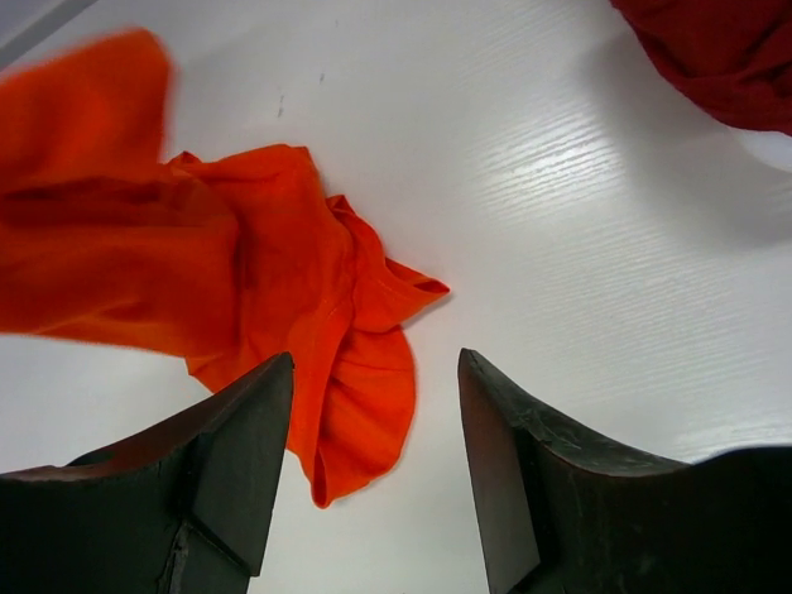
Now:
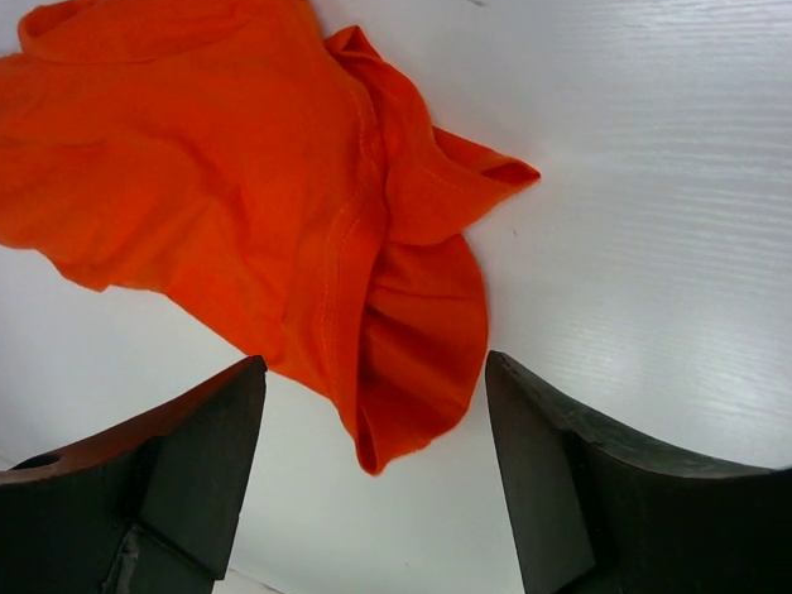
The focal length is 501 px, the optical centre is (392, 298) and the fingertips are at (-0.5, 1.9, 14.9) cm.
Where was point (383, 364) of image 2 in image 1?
[338, 422]
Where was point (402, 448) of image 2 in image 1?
[348, 486]
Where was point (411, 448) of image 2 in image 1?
[354, 486]
